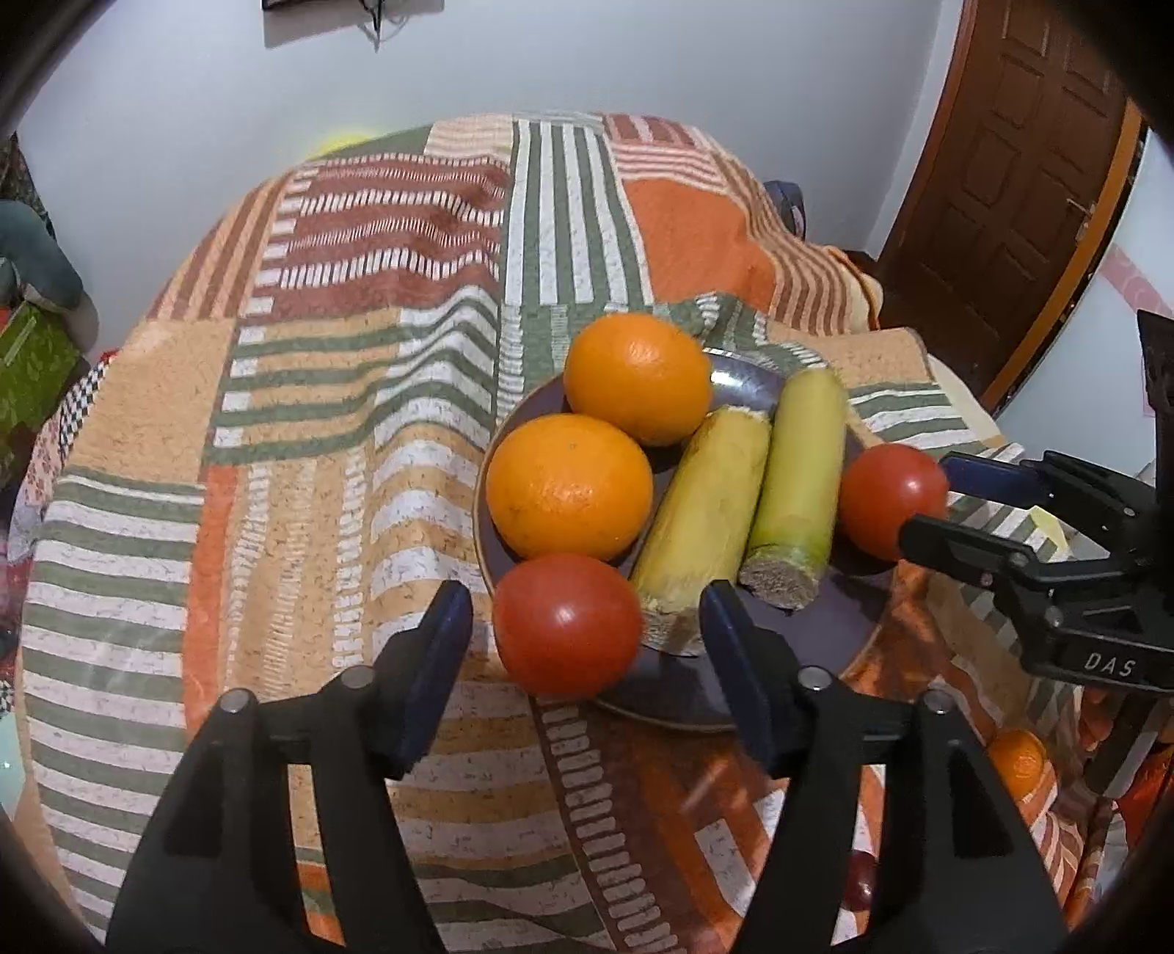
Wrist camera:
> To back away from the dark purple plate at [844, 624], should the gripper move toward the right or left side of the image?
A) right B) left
B
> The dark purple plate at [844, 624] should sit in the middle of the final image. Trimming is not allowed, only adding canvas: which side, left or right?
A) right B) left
A
